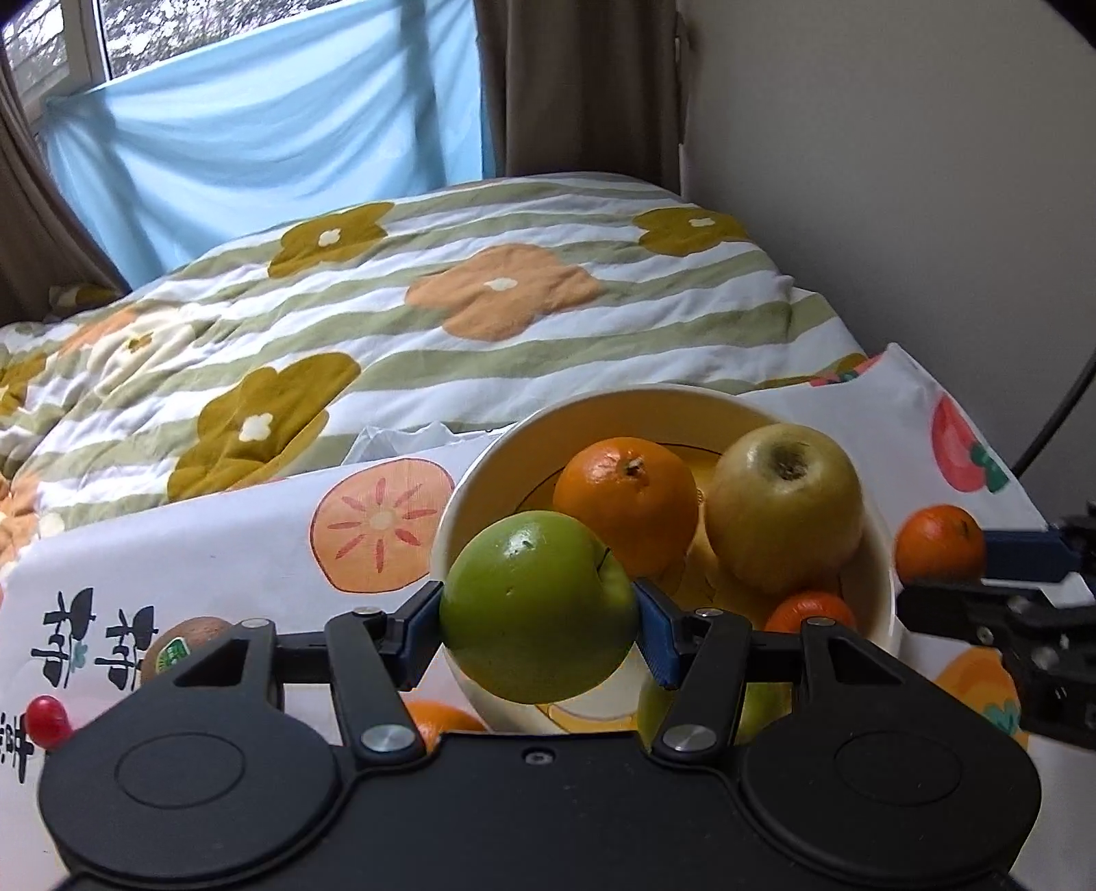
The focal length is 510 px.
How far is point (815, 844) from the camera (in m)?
0.038
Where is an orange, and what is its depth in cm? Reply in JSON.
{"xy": [625, 486], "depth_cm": 19.1}
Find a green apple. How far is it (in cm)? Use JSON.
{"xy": [538, 604], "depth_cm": 11.4}
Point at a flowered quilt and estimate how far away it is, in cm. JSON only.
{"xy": [470, 308], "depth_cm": 69.9}
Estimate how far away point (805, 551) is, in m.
0.176
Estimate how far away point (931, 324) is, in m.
0.616
